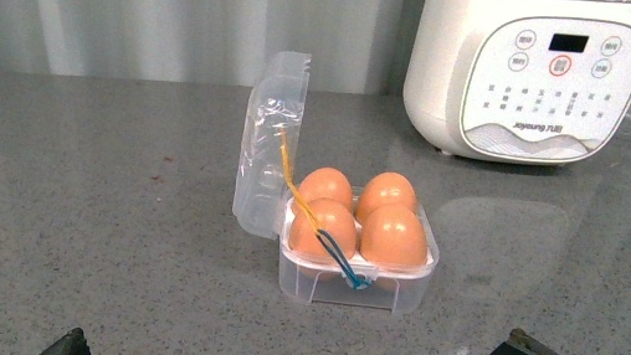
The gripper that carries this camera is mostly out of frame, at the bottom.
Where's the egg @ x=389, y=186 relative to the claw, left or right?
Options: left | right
right
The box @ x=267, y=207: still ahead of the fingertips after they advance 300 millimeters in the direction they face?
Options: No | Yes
No
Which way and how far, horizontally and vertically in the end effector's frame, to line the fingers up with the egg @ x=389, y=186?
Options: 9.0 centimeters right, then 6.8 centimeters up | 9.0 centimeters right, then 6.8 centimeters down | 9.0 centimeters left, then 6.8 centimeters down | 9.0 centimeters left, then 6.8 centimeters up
9.0 centimeters right, then 6.8 centimeters down
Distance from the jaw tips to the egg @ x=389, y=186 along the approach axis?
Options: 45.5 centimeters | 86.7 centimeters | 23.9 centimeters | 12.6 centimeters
23.9 centimeters
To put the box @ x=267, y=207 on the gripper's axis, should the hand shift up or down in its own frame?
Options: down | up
down
